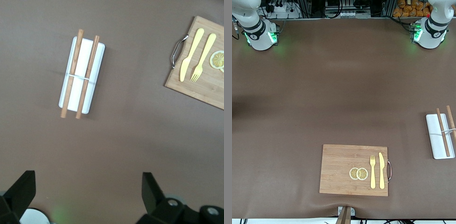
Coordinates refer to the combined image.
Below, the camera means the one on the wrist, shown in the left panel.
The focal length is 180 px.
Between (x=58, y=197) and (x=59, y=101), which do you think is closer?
(x=59, y=101)

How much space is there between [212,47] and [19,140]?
2.421 feet

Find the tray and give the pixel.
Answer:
(82, 77)

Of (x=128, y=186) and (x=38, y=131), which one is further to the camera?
(x=128, y=186)

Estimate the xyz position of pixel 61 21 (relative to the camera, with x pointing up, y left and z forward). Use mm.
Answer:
(290, 161, 571)

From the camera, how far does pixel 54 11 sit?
56.4 centimetres

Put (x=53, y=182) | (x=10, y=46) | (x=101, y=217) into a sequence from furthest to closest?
(x=101, y=217) → (x=53, y=182) → (x=10, y=46)

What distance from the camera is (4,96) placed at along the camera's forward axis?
0.602 m

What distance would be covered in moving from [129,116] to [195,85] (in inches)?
9.76

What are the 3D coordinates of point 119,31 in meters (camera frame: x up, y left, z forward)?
(0.260, -0.024, 0.592)

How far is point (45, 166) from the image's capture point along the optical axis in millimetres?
663

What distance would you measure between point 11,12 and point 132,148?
0.611m

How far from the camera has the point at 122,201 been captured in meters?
0.716

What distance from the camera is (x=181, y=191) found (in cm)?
72.6

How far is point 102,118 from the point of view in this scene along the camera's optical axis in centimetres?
64.4

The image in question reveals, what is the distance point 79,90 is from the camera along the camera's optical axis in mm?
568

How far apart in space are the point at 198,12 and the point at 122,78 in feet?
1.044

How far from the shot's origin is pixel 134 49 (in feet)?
1.989
